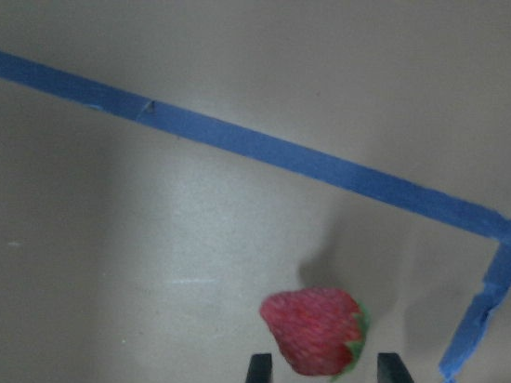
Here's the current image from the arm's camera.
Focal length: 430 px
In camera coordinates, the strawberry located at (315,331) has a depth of 14 cm.
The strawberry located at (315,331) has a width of 3 cm.
